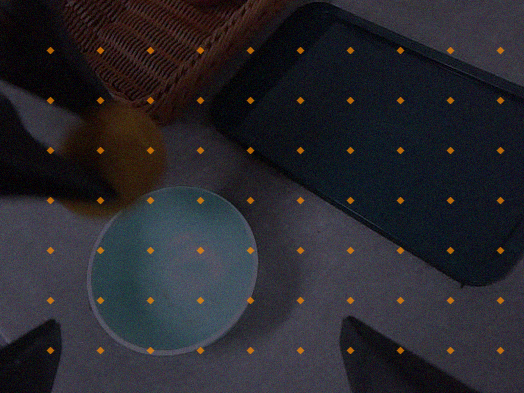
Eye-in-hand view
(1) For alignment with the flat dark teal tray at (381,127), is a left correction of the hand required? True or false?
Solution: false
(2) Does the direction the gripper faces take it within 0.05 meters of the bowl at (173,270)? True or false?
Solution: false
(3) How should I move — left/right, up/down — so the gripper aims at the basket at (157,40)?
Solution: left: 0.043 meters, up: 0.069 meters
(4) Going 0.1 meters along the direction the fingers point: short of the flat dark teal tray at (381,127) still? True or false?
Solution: true
